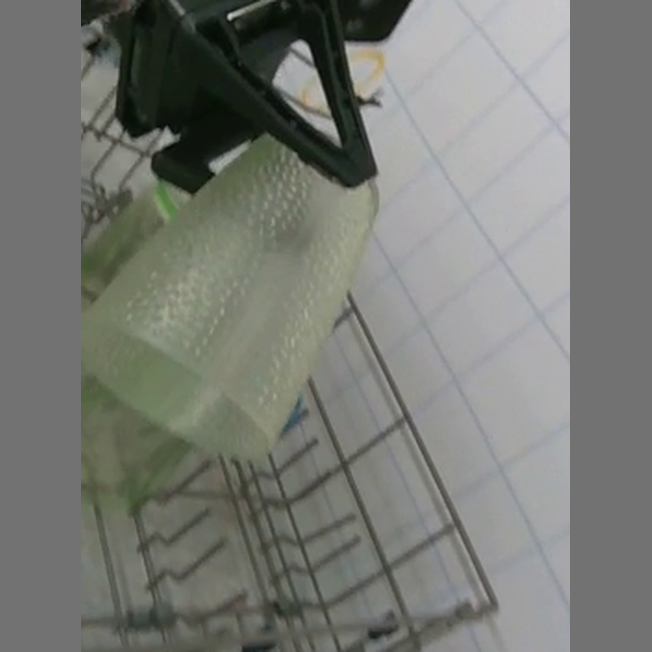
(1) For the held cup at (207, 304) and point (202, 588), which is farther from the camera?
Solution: point (202, 588)
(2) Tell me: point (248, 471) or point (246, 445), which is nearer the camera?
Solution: point (246, 445)
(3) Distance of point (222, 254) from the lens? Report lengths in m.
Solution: about 0.241 meters
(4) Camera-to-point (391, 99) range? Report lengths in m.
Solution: about 0.694 meters
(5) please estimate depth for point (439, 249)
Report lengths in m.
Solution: about 0.611 meters
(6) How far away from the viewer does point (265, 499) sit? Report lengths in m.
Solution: about 0.584 meters
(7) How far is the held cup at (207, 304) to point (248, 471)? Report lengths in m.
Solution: about 0.405 meters
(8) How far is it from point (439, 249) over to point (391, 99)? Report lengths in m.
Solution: about 0.175 meters
